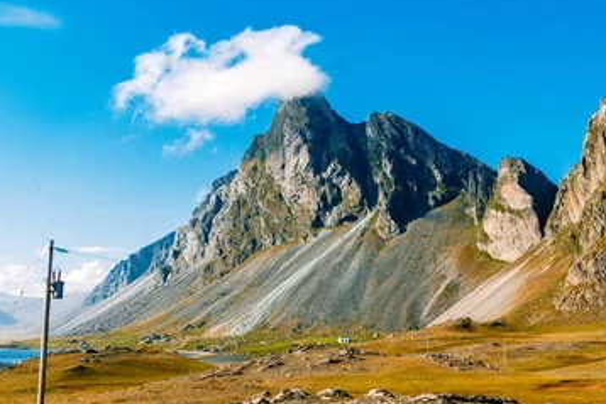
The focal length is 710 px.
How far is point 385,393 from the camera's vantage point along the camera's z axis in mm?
52092

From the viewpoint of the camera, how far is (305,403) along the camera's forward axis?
47175 mm

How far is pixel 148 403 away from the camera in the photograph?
74.2m

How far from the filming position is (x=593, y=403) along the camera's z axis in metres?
60.3

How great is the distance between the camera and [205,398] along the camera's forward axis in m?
75.8

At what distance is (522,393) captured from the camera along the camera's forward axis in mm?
76502

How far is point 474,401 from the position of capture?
45614 mm

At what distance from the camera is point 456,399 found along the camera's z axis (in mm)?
45139

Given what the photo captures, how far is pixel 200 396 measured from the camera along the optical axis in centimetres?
7896
